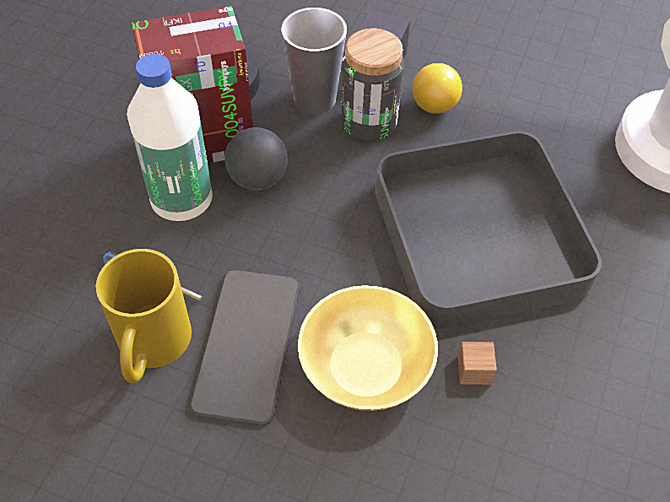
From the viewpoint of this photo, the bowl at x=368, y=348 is 79.9 centimeters away.
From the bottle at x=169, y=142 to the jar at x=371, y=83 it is 22.6 centimeters.
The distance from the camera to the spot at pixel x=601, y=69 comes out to 103.1 centimeters.
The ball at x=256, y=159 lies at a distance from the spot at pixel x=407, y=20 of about 28.3 centimeters.
